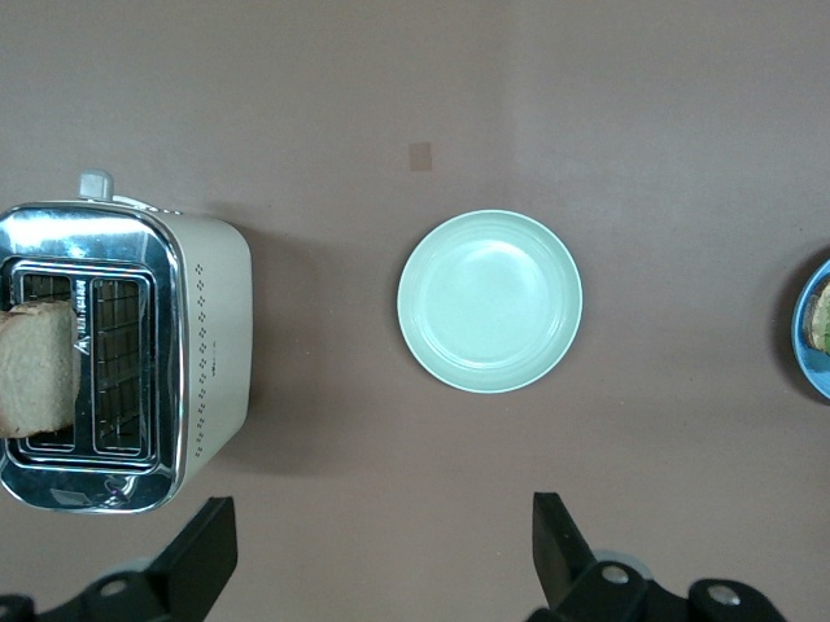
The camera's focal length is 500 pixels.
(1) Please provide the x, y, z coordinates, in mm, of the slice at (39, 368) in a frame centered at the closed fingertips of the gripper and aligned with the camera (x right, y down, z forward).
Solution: (-273, -23, 208)
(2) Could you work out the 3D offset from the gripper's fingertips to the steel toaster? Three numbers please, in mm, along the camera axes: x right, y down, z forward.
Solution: (-189, -90, 211)
